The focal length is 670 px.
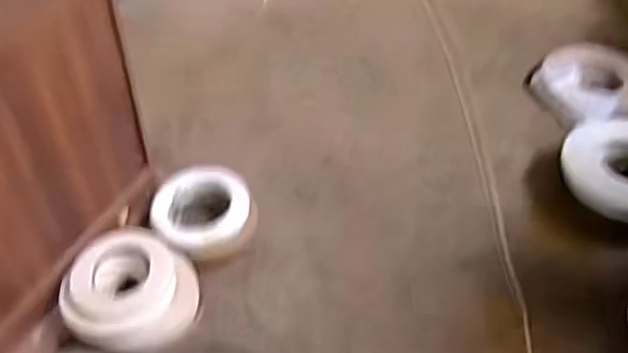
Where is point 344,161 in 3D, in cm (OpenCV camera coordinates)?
(9.7, -4.9, 223.9)

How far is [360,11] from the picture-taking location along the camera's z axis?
9.198 feet

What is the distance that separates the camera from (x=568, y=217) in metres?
2.150

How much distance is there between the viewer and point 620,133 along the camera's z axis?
203.5 centimetres

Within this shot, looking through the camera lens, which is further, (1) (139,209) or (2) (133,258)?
(1) (139,209)

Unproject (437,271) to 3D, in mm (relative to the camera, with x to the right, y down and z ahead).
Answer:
(350, 273, 1921)

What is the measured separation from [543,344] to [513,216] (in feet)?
1.622

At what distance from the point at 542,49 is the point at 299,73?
91.9cm

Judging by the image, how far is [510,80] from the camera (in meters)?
2.454

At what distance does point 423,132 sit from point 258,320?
3.001ft

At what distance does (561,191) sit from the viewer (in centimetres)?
216.5

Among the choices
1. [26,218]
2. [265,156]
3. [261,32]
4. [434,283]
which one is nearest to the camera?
[26,218]

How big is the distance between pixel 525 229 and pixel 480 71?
66.2 cm

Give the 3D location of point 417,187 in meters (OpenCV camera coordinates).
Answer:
(0.326, 0.036, 2.158)

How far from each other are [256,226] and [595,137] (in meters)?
1.054

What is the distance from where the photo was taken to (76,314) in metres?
1.652

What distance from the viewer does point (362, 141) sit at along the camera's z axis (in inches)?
90.40

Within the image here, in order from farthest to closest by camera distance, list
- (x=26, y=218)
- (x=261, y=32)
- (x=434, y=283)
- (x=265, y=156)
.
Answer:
(x=261, y=32), (x=265, y=156), (x=434, y=283), (x=26, y=218)

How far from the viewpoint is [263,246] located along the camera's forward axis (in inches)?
77.13

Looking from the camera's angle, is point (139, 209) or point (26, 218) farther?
point (139, 209)

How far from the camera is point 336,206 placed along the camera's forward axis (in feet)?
6.899

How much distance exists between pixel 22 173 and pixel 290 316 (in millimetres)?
772

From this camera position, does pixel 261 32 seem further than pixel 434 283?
Yes
